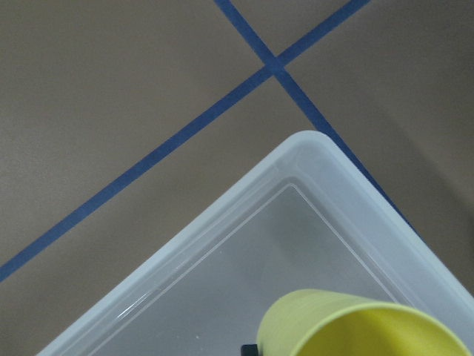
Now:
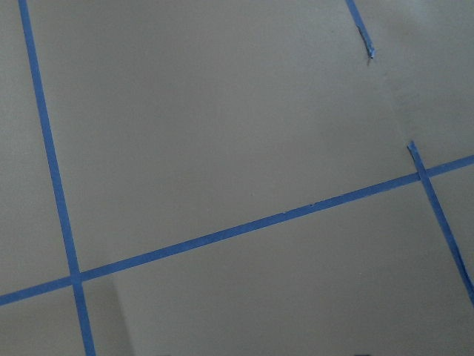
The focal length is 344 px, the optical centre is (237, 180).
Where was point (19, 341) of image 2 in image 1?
[237, 164]
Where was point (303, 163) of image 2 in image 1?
out of view
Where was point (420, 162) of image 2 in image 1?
out of view
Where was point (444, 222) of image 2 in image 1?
out of view
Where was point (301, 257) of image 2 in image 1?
out of view
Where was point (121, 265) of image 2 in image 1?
[323, 27]
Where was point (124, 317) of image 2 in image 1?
[357, 85]
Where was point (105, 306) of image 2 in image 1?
[326, 82]
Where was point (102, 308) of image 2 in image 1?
[323, 86]
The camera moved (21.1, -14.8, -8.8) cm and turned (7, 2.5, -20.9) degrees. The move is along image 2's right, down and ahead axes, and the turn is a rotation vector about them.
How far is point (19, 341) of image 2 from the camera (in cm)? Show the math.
Same point in image 1: (237, 164)
Lens distortion: small
With the camera's turn undone = (237, 164) rotated by (-7, -2.5, 20.9) degrees = (220, 204)
Shift in x = 220 - 19 = 201 px
Pixels from centre = 220 - 237 = -17 px
Depth = (focal length * move right - pixels from centre * move ahead) / shift = (344 * 21.1 - (-17) * (-8.8)) / 201 = (7258.4 - 149.6) / 201 = 7108.8 / 201 = 35.4 cm
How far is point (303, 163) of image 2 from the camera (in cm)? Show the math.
Same point in image 1: out of view, so can't triangulate
Depth by eye ≈ 39.5 cm
